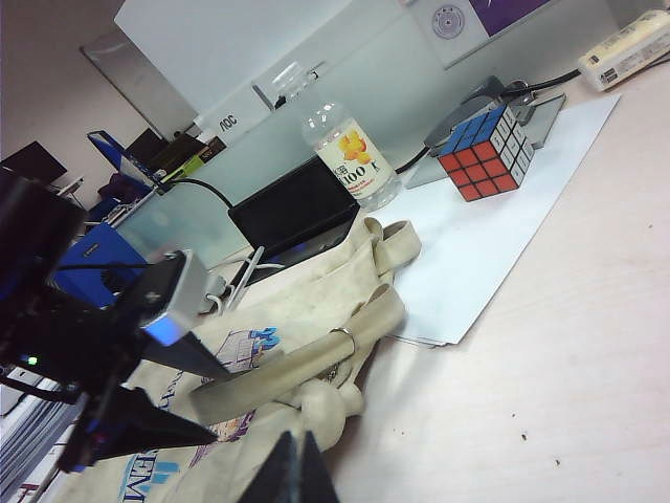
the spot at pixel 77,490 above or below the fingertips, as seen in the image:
below
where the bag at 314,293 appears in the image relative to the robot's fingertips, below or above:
above
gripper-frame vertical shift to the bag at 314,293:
9 inches down
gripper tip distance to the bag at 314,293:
16 inches
